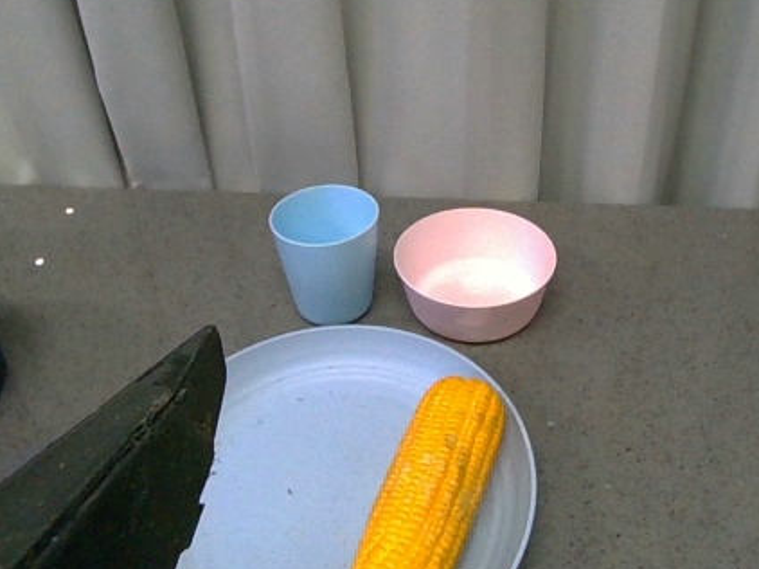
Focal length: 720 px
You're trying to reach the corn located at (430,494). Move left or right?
Left.
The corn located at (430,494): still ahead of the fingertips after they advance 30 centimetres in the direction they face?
Nope.
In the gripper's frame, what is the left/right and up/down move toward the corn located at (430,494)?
Left by 1.6 centimetres / down by 23.8 centimetres.
